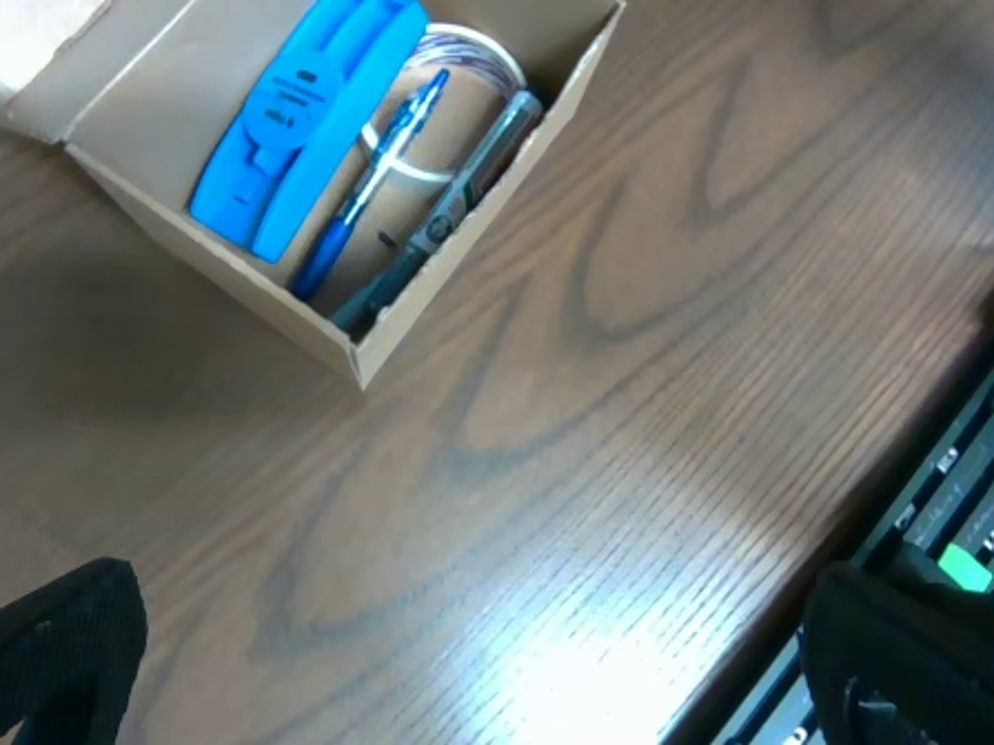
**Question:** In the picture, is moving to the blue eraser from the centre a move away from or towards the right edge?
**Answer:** away from

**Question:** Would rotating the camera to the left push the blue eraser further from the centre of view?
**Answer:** no

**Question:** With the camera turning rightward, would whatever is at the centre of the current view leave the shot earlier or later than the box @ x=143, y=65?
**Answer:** later

